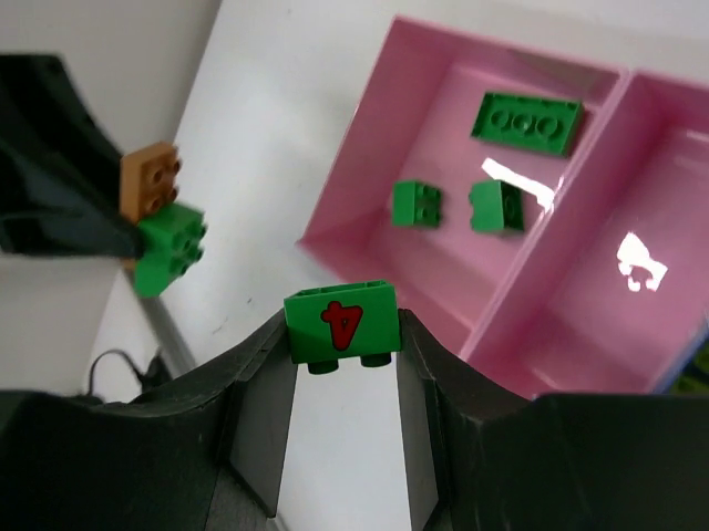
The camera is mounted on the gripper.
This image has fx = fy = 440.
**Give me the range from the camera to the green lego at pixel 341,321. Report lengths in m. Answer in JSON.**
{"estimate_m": 0.12}

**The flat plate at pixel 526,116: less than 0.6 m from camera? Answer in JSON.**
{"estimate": true}

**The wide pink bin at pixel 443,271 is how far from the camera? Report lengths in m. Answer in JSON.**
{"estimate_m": 0.32}

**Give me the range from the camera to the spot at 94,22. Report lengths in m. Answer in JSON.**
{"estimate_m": 0.51}

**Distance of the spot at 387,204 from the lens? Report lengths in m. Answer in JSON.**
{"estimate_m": 0.35}

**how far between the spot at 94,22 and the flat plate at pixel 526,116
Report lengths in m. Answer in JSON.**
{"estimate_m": 0.52}

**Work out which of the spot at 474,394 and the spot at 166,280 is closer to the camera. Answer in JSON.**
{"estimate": "spot at 474,394"}

